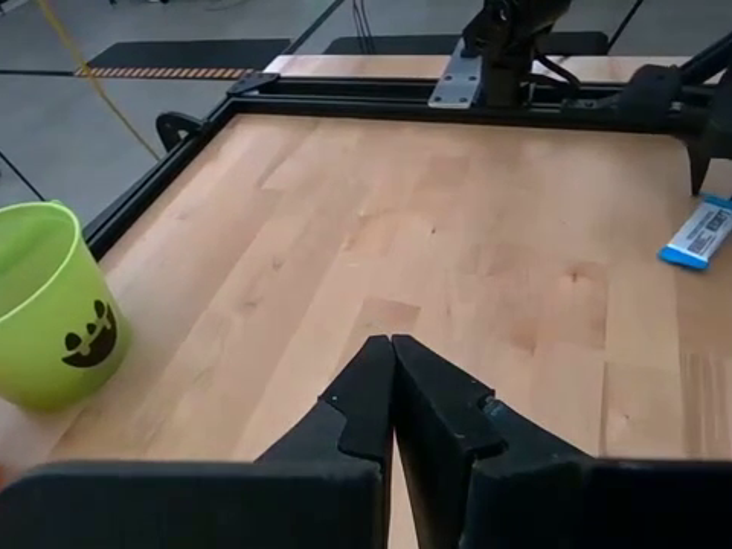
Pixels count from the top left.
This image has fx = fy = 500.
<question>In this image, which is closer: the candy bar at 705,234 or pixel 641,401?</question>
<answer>pixel 641,401</answer>
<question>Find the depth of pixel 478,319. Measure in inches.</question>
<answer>around 15.8 inches</answer>
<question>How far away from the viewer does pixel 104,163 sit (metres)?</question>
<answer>around 2.427 metres</answer>
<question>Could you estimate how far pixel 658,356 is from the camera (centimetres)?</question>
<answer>around 35.8 centimetres</answer>
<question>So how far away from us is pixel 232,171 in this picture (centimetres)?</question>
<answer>around 60.1 centimetres</answer>
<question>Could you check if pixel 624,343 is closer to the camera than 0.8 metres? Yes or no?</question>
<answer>yes</answer>
